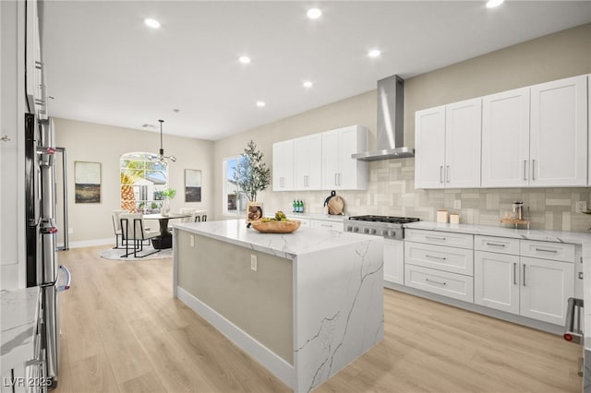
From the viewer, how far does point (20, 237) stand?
120cm

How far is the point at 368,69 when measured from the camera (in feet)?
12.5

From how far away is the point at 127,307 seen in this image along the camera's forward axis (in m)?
3.11

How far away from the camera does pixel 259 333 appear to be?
2129mm

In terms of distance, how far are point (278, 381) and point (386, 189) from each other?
3168 millimetres

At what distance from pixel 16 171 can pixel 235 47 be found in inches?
104

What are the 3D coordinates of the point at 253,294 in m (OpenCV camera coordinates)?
(-0.32, 0.75, 2.18)

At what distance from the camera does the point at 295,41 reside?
10.2 feet

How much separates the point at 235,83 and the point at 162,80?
41.2 inches

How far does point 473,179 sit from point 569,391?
6.68 ft

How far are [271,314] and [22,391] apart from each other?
51.5 inches

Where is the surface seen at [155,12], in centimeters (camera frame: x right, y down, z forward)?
(-129, -170, 264)

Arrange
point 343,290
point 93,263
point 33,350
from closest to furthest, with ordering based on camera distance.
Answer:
1. point 33,350
2. point 343,290
3. point 93,263

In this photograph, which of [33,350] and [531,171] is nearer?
[33,350]

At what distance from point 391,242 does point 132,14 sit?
12.1 feet

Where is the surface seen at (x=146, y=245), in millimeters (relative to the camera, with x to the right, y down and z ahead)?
(-3382, 1120, 6477)

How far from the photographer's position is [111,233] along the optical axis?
22.9 ft

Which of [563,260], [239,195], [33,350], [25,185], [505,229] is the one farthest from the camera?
[239,195]

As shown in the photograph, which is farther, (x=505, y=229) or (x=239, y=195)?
(x=239, y=195)

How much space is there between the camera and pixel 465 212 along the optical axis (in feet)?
11.7

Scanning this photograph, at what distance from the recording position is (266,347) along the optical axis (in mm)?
2064

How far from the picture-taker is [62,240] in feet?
20.7

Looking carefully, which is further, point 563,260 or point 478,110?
point 478,110
